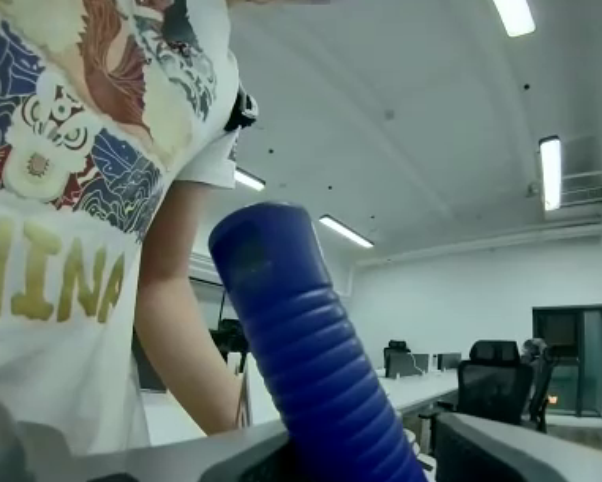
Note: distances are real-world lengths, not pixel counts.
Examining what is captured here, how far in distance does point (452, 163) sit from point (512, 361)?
9.044 feet

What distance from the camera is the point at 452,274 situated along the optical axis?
3984mm

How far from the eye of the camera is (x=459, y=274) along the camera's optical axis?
3.870 metres

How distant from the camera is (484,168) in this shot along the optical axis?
2685 millimetres

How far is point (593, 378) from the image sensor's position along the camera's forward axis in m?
1.386

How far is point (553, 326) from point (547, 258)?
1.199 metres

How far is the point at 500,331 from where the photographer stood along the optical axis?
9.353ft

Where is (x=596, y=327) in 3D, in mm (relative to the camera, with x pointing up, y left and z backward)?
(-1095, -4431, -1640)

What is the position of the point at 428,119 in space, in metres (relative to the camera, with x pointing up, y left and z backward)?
(1.554, -1.419, -2.546)

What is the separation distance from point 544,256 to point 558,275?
42.2 cm

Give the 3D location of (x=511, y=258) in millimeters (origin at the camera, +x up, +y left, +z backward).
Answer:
(-134, -3635, -3133)

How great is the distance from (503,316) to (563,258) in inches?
58.64

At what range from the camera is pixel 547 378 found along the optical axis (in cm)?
93.8

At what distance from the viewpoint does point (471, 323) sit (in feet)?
10.893

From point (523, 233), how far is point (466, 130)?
2168mm

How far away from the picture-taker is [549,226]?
2.584 meters

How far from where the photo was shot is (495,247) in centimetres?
343.9
